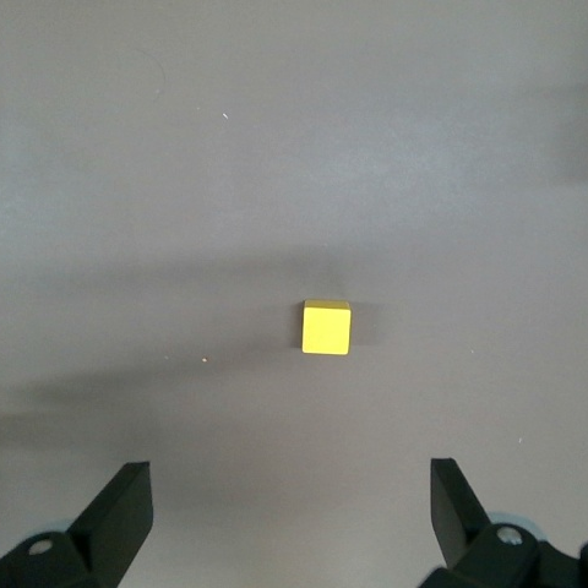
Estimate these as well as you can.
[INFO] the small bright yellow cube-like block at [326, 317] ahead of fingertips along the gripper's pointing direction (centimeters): 33.3
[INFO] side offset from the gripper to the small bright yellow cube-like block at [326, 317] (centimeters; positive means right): +1.8
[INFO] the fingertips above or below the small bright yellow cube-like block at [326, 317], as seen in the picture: below
